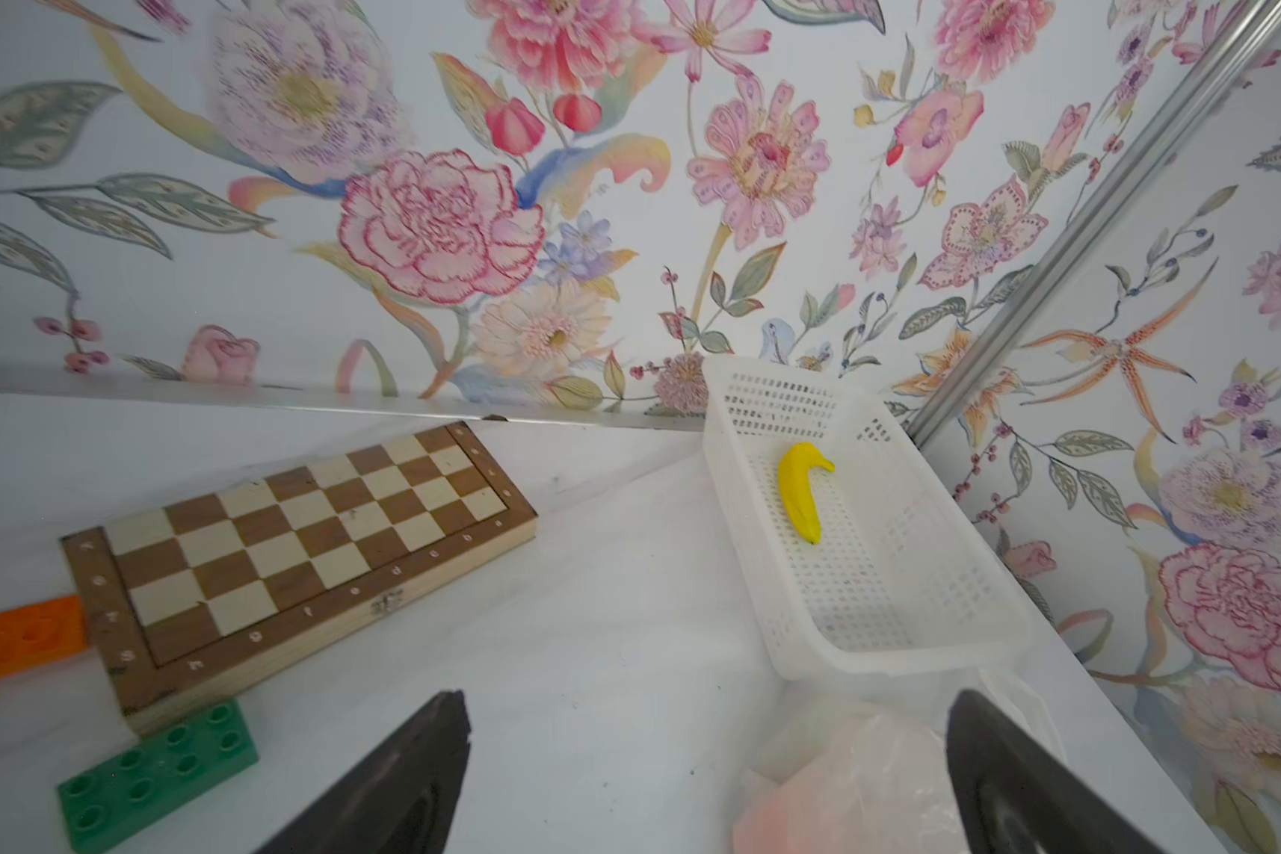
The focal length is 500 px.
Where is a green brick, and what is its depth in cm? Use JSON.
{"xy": [157, 775], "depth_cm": 24.6}
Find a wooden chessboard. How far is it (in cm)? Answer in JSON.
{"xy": [309, 535], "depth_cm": 34.1}
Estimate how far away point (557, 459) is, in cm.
51.7
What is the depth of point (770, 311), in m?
0.64
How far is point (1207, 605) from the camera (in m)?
0.58
